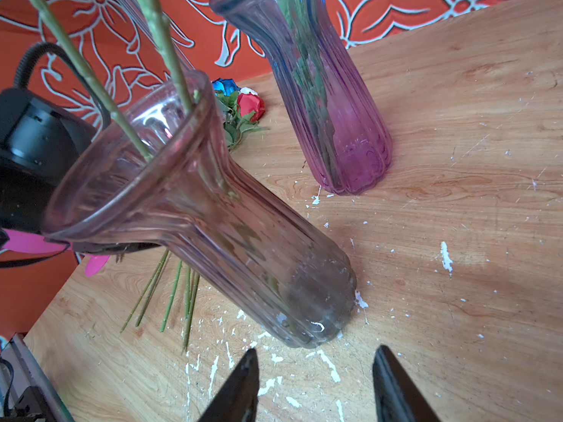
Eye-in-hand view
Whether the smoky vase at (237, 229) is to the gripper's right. no
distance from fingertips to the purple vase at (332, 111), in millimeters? Close to 220mm.
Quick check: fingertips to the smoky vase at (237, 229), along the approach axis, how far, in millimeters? Close to 67mm.
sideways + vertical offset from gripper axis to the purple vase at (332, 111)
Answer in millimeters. Shift 12mm to the right and 61mm up.
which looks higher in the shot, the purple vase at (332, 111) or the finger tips In the shot, the purple vase at (332, 111) appears higher than the finger tips.
